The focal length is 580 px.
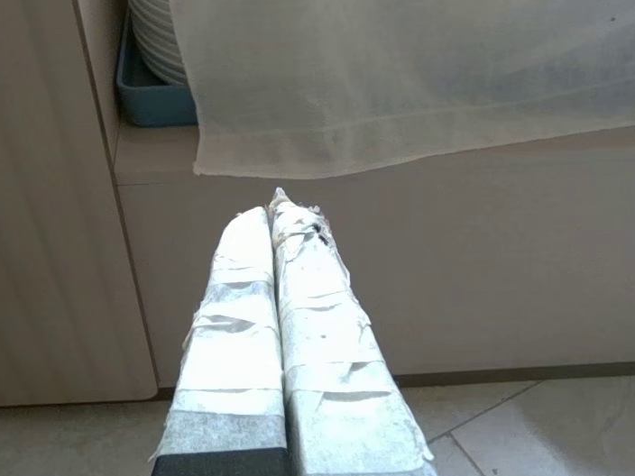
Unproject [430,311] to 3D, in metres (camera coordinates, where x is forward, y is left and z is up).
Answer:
(0.687, -0.125, -0.085)

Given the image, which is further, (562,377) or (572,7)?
(562,377)

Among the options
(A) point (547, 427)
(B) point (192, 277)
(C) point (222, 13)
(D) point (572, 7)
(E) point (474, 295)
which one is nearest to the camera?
(C) point (222, 13)

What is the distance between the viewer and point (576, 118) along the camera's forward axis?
555mm

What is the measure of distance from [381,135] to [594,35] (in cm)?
19.4

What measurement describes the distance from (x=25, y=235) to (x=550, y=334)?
0.616 metres

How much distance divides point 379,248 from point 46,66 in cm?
35.0

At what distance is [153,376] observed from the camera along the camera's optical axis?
0.683m

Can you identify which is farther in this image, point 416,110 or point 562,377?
point 562,377

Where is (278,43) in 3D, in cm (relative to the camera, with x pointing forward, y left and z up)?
(46.7, 3.3, 15.4)

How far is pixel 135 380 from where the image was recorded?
0.685 metres

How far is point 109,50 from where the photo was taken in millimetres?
474

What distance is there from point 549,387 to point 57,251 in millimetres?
671

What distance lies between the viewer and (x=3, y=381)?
0.655 meters

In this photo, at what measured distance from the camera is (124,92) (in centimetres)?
49.2

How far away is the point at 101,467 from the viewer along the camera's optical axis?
0.696 metres

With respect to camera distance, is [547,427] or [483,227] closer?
[483,227]

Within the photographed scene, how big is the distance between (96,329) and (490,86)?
1.497ft

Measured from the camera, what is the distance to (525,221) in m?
0.597

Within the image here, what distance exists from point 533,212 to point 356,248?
167 mm

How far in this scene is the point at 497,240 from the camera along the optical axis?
2.006 ft

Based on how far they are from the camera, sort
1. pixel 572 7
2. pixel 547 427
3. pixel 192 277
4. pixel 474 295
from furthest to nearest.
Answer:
pixel 547 427 → pixel 474 295 → pixel 192 277 → pixel 572 7

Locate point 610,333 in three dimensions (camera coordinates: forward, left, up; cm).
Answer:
(77.3, -35.5, -11.9)
